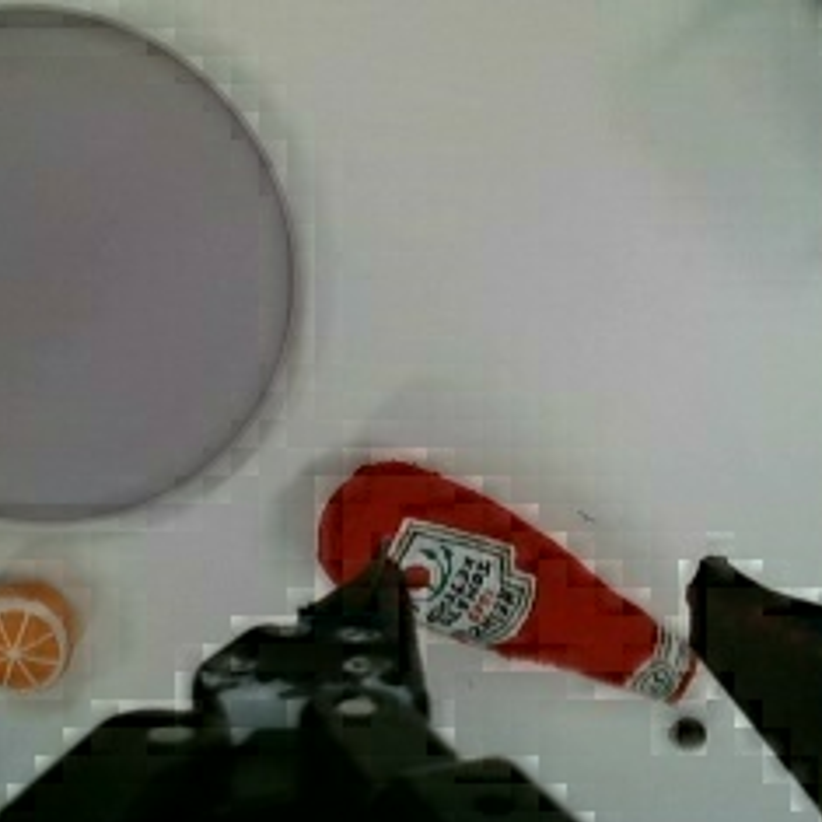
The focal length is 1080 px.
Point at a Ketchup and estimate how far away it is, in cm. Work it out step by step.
Position in the image: (498, 585)
Edge pixels: (329, 497), (692, 679)
Size in pixels = sqrt((692 - 329)^2 + (679 - 497)^2) = 406 px
Real size ≈ 19.7 cm
Depth = focal length * real size / size in pixels = 1080 * 19.7 / 406 = 52.4 cm
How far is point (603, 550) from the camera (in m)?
0.525
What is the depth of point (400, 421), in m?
0.530
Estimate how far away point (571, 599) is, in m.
0.513
